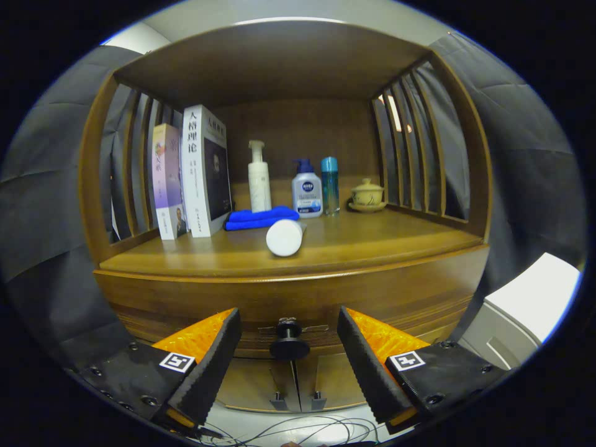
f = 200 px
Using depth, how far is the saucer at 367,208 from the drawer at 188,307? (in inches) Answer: approx 15 in
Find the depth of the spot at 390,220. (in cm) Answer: The spot at 390,220 sits about 35 cm away.
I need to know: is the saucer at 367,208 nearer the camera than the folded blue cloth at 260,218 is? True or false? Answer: False
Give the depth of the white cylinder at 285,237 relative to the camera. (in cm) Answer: It's about 20 cm away.
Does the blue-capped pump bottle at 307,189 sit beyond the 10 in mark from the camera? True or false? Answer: True
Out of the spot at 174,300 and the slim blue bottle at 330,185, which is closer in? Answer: Should be the spot at 174,300.
